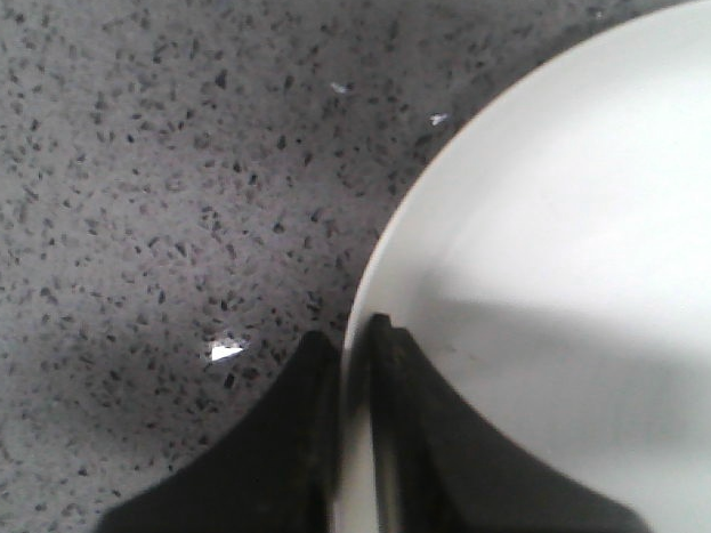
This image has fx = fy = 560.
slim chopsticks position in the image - no slim chopsticks in this image
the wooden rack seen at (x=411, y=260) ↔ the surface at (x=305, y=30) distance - wooden rack not found
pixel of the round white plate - (x=557, y=280)
